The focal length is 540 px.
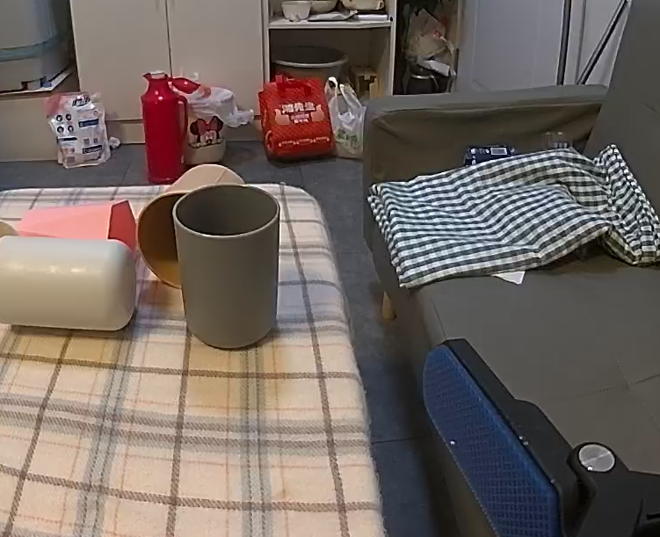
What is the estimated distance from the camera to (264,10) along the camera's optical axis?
171.9 centimetres

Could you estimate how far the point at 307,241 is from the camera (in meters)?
0.511

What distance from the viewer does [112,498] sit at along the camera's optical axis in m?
0.276

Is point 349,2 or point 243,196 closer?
point 243,196

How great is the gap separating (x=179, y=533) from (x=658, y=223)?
91.1cm

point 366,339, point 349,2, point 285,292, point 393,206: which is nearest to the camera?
point 285,292

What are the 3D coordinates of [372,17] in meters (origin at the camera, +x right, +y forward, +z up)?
(0.191, 1.875, 0.921)

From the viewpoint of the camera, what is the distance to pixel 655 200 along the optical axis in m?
0.866

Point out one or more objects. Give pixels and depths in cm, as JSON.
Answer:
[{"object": "grey cup", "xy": [226, 263], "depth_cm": 33.9}, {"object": "brown cup", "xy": [158, 228], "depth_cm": 42.9}]

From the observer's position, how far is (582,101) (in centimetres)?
105.8

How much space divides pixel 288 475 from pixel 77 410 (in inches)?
5.69

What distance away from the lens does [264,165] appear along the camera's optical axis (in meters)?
1.811

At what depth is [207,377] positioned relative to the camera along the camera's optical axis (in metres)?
0.364

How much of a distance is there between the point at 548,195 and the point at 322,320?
2.087ft

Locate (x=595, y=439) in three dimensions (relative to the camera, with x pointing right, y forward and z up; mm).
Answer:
(323, 569, -209)

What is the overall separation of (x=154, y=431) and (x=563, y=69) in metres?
1.223

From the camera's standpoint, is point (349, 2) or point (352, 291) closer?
point (352, 291)

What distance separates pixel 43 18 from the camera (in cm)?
155.8
